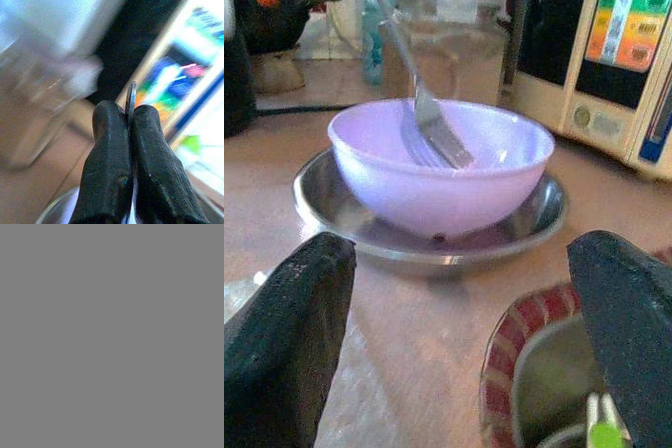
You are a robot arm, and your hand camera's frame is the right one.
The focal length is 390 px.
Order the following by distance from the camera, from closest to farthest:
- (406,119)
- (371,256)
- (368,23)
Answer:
(371,256), (406,119), (368,23)

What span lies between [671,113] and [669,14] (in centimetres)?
7.3

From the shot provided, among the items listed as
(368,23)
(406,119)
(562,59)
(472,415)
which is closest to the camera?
(472,415)

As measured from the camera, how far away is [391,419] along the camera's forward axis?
151mm

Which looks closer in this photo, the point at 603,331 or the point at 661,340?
the point at 661,340

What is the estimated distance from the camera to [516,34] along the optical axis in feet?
1.539

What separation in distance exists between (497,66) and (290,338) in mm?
384

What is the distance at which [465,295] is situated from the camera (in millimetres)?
214

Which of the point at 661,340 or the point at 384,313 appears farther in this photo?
the point at 384,313

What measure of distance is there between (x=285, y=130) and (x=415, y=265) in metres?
0.297

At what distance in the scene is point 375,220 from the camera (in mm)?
249

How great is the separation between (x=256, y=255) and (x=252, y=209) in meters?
0.058

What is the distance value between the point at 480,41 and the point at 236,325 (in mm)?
367

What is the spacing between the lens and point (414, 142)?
0.301 m

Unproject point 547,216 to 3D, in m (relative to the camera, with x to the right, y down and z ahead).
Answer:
(0.063, -0.005, 0.244)

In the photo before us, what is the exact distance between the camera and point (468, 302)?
0.210m

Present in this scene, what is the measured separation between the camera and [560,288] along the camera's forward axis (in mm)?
228

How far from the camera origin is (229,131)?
0.370 meters

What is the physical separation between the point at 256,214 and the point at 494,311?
0.180 metres

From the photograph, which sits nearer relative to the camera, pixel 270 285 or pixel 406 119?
pixel 270 285

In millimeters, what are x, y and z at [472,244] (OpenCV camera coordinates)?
(15, 12, 238)

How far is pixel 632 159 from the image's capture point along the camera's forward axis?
340mm

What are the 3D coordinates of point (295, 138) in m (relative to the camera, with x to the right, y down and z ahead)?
(-0.161, -0.090, 0.394)
